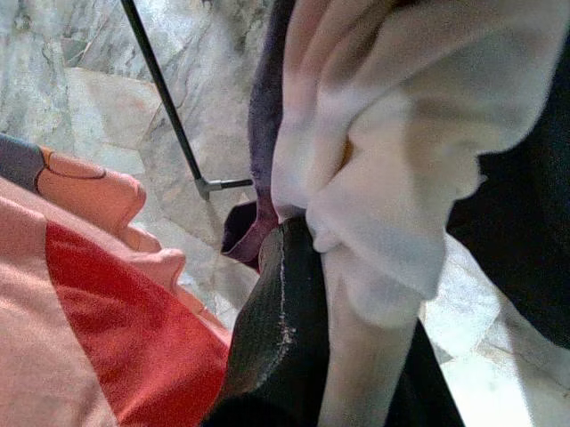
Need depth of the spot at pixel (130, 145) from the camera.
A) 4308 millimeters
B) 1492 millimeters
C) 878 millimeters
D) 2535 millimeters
C
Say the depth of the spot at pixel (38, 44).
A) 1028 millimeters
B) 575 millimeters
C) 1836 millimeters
A
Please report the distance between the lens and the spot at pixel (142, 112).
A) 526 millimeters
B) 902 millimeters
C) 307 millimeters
B
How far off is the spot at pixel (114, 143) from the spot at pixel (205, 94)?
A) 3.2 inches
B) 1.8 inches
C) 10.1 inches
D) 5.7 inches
C
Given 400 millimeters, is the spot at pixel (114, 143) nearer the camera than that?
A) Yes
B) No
B
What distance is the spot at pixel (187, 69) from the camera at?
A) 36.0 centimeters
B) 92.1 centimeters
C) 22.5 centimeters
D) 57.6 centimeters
B
